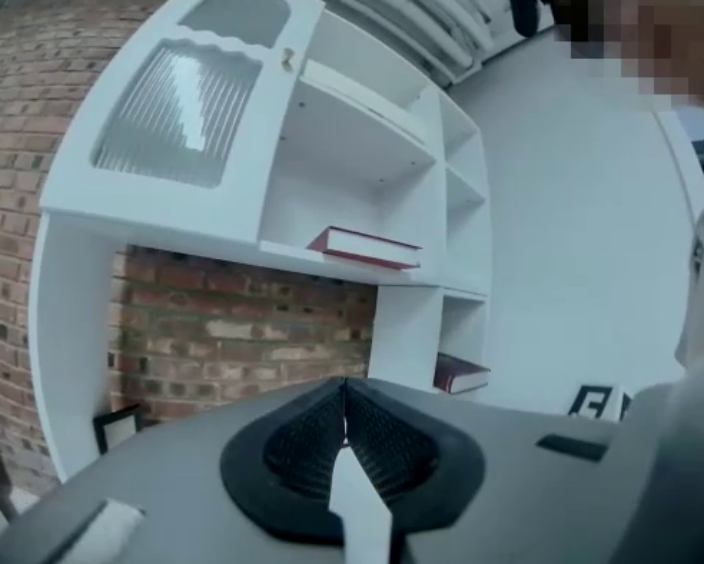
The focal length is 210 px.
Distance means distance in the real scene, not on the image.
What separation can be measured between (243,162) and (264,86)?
14.4 cm

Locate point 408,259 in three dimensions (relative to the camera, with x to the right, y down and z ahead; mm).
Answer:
(95, -37, 360)

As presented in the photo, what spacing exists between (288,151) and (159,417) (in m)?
0.80

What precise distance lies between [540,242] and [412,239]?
25.14 inches

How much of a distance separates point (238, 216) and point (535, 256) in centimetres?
102.7

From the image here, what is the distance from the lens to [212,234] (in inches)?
8.85

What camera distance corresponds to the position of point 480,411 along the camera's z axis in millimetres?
68

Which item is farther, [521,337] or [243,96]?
[521,337]

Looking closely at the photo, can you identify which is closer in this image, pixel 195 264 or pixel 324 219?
pixel 195 264

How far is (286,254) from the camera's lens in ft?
0.97

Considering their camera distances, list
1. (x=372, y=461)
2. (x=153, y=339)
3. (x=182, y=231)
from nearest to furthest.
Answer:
(x=372, y=461)
(x=182, y=231)
(x=153, y=339)

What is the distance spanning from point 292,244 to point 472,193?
0.59 m

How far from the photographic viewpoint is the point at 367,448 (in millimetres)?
93

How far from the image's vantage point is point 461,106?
106.5cm

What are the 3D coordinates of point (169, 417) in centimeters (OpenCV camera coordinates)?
(-47.3, 36.5, 41.3)

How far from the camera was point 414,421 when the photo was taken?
7.1cm

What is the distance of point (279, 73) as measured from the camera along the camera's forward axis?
0.26 meters

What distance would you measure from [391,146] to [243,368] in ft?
2.27

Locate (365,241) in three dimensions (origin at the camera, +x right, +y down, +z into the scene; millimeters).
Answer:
(21, -63, 329)

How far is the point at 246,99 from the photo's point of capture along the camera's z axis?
239mm

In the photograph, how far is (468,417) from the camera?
6.6 centimetres

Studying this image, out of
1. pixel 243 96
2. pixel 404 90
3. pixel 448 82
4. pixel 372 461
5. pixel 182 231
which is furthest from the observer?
pixel 448 82
